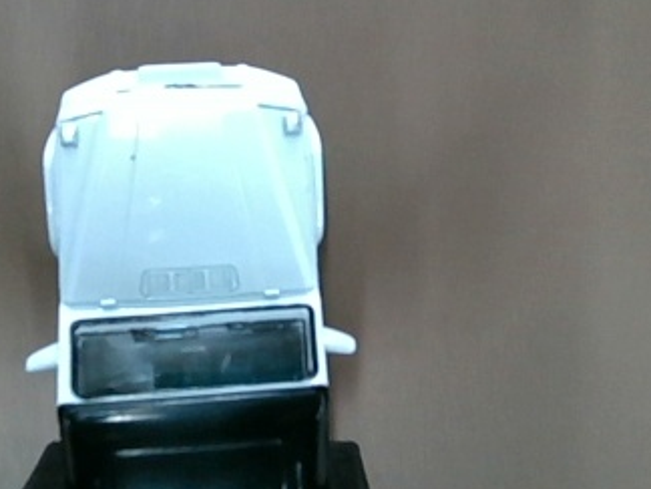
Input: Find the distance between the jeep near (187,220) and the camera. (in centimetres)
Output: Estimated at 13.7 cm.
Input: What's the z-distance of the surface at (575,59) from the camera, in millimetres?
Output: I'd estimate 173 mm.
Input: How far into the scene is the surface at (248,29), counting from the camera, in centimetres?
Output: It's 16.0 cm away.
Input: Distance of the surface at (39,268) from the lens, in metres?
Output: Maybe 0.164 m.
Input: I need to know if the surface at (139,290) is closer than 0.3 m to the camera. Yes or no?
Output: Yes
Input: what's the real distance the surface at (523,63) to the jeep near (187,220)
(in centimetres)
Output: Around 8.4 cm.
